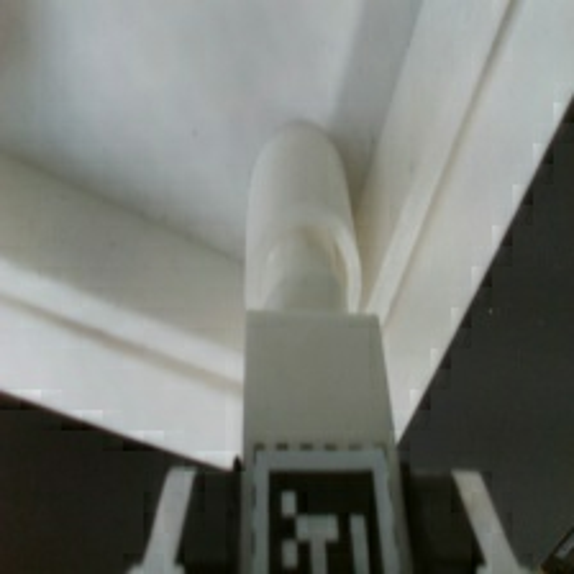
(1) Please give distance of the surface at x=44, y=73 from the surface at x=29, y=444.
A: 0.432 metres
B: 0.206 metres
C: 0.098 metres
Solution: C: 0.098 metres
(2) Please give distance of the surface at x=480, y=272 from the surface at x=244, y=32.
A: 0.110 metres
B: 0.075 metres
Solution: B: 0.075 metres
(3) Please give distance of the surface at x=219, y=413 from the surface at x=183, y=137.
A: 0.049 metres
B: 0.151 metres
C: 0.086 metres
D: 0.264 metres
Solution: A: 0.049 metres
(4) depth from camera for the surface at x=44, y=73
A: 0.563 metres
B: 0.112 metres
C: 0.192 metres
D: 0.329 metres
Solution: B: 0.112 metres
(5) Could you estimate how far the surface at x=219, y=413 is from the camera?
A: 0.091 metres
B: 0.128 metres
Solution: B: 0.128 metres
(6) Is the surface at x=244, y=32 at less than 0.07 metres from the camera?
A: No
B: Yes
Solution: A: No
